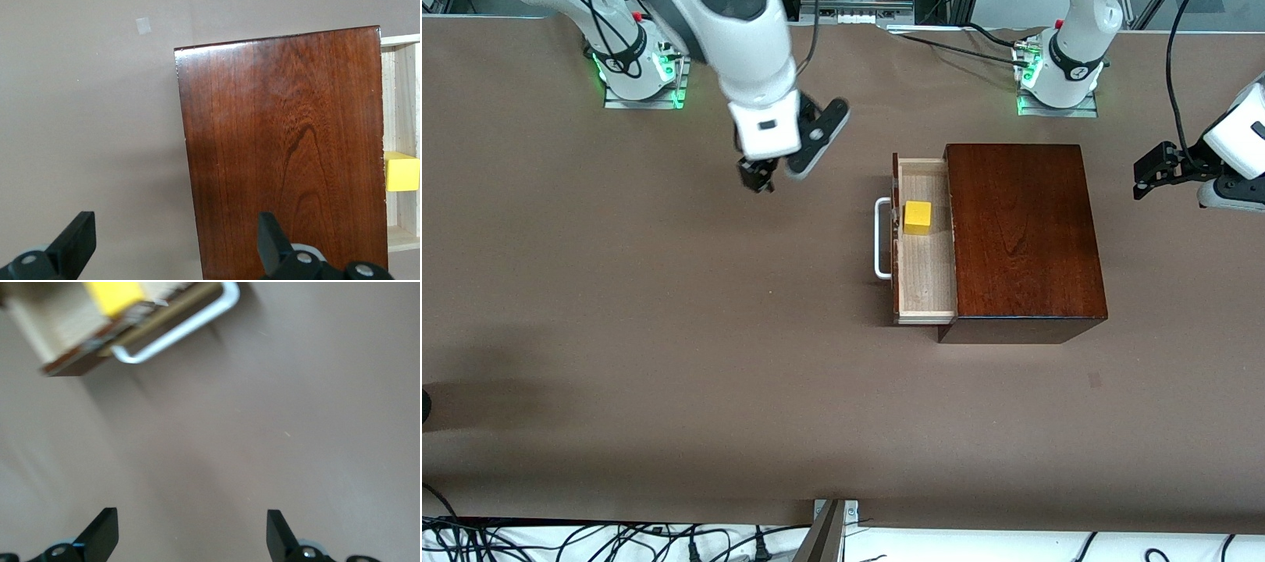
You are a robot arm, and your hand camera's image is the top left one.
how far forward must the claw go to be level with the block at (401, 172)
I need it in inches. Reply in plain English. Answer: The approach depth from the fingertips to the block at (401, 172) is about 9.3 inches.
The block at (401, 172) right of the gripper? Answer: Yes.
